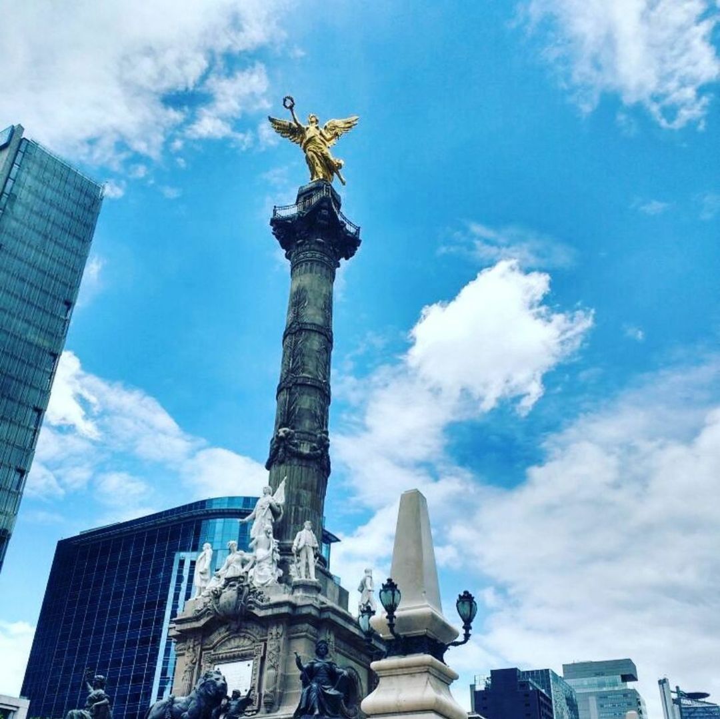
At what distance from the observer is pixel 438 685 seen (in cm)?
1107

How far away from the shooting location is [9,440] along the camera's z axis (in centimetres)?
7531

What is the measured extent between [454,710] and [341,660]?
17.7 meters

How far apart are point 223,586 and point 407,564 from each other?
17.3m

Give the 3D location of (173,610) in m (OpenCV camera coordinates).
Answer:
(-17.74, 23.86, 78.44)

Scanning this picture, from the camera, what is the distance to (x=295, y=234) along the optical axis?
3803 centimetres

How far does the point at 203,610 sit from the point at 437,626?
18.1 meters

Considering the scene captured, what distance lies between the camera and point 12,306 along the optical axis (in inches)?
3076

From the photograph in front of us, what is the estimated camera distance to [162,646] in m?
76.1

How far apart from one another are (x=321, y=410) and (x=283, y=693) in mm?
11531

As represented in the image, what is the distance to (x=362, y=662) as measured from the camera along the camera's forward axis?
94.9ft

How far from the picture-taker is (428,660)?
11.0 m

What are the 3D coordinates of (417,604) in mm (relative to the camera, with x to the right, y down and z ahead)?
(814, 3461, 11625)

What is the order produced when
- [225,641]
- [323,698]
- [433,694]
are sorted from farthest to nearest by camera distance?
[225,641], [323,698], [433,694]

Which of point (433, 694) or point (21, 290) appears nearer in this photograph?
point (433, 694)

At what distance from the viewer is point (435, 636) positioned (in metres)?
11.4

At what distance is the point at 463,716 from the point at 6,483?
71.4 metres

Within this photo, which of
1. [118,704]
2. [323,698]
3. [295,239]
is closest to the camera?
[323,698]

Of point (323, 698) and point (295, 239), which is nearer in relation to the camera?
point (323, 698)

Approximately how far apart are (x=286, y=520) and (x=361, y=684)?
20.6 ft

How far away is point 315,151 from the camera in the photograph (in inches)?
1561

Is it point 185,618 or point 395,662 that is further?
point 185,618

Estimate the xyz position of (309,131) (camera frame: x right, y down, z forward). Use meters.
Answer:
(-2.46, -11.12, 40.19)
